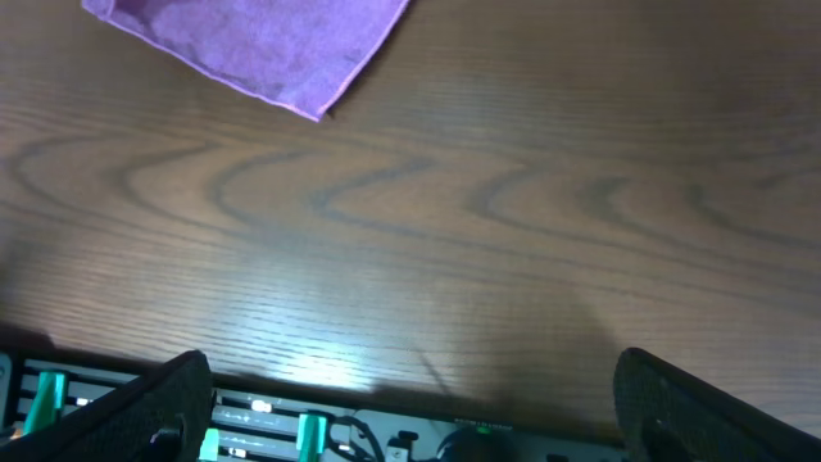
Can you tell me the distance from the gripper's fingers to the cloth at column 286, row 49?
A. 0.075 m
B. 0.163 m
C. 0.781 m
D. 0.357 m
D. 0.357 m
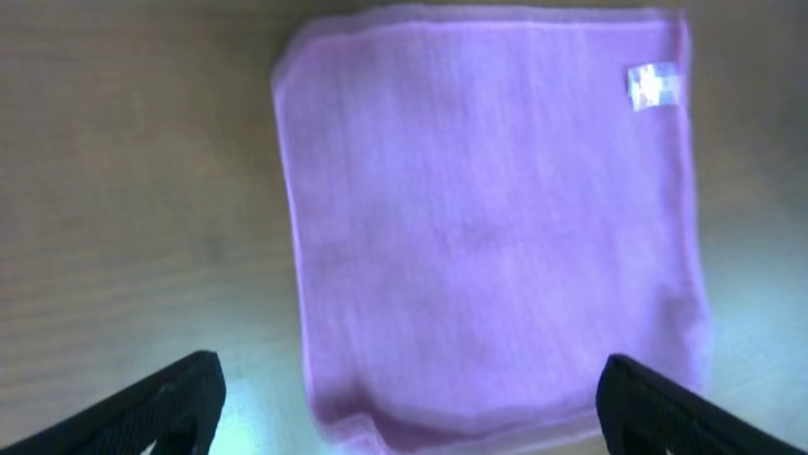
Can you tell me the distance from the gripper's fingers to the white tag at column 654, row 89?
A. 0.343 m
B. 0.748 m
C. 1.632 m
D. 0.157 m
A. 0.343 m
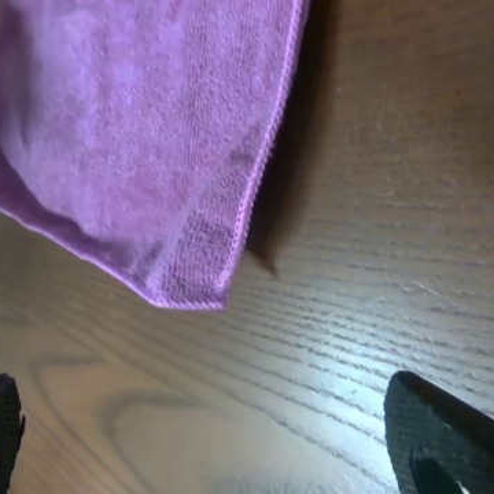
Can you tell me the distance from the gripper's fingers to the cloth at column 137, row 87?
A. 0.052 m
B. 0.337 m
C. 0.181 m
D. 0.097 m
C. 0.181 m
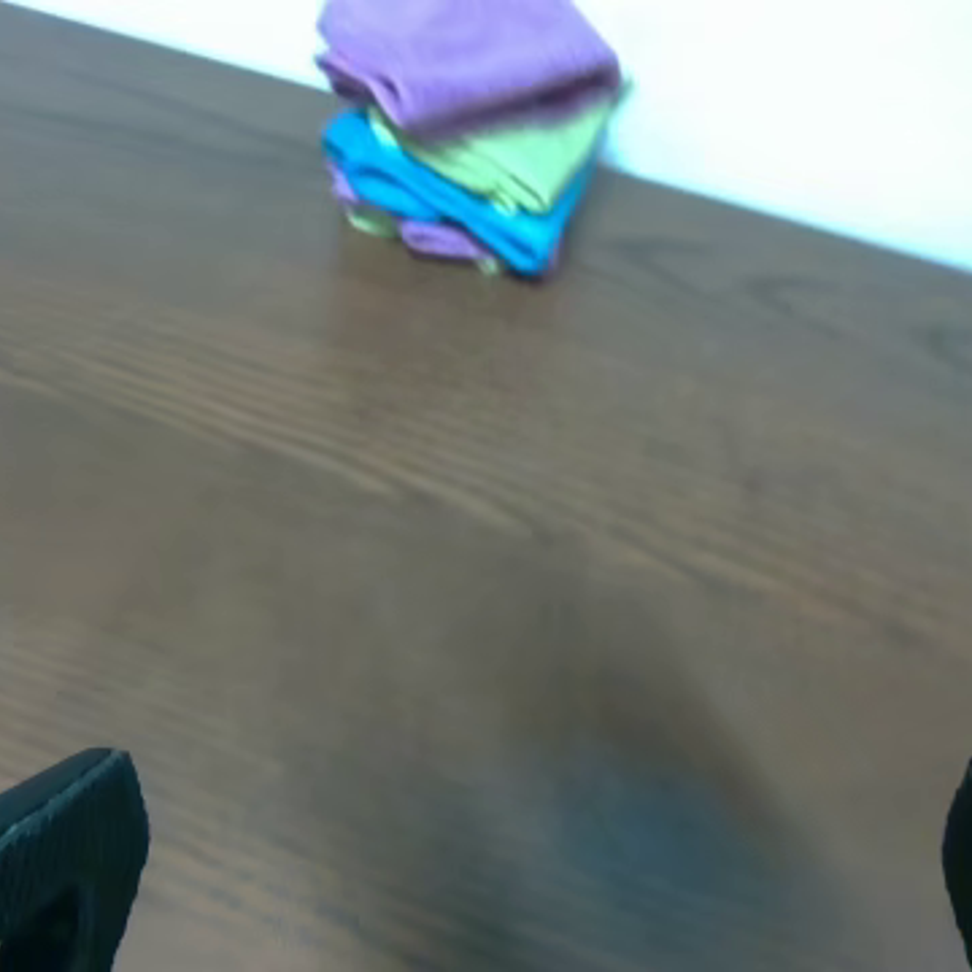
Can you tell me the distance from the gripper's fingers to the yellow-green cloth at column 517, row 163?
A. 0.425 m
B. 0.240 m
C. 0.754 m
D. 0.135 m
A. 0.425 m
